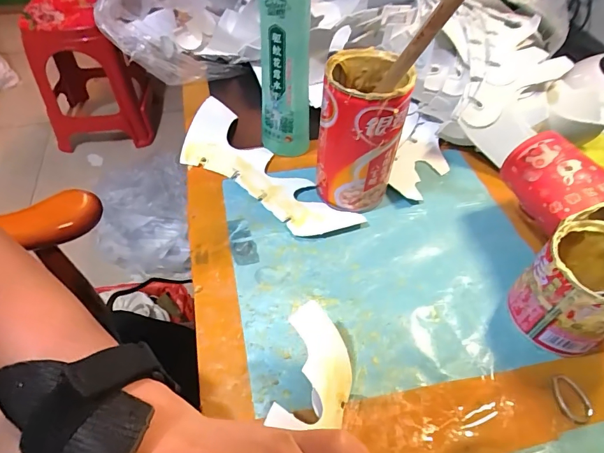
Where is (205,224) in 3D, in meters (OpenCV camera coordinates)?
(-0.083, -0.002, 0.350)

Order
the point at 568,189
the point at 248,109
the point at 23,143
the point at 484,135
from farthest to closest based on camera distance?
the point at 23,143 > the point at 248,109 > the point at 484,135 > the point at 568,189

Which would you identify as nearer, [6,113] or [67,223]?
[67,223]

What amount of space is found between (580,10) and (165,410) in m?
0.64

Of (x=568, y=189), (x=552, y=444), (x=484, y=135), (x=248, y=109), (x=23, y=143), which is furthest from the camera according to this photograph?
(x=23, y=143)

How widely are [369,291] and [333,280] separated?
0.094 feet

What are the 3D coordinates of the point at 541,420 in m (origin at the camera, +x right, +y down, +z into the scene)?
(0.150, 0.122, 0.255)

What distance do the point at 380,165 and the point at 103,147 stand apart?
1.43 metres

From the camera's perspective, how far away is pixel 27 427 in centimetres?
19.4

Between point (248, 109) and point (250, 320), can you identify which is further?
point (248, 109)

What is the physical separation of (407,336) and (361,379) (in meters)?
0.04

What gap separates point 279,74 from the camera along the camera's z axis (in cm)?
34.1

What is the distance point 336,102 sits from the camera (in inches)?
11.20

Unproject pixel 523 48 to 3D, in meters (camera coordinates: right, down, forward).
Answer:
(0.195, -0.157, 0.359)

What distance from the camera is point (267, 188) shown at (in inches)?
14.64

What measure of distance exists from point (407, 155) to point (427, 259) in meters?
0.12

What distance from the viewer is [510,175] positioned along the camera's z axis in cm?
30.9

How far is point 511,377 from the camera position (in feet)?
0.89

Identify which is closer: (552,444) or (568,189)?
(552,444)

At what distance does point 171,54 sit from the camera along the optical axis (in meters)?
0.49

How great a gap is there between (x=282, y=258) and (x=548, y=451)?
0.707 feet

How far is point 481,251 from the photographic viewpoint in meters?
0.34

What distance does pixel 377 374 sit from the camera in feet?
0.89
